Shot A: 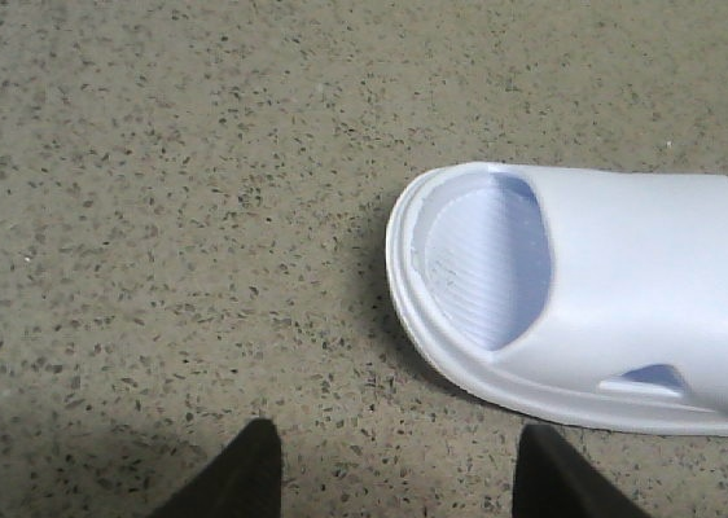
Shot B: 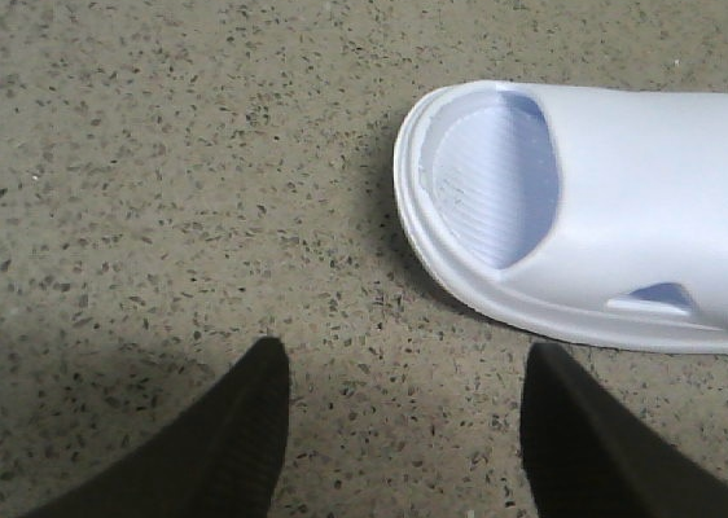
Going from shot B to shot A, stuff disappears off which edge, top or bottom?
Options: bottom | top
bottom
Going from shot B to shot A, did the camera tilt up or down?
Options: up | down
up
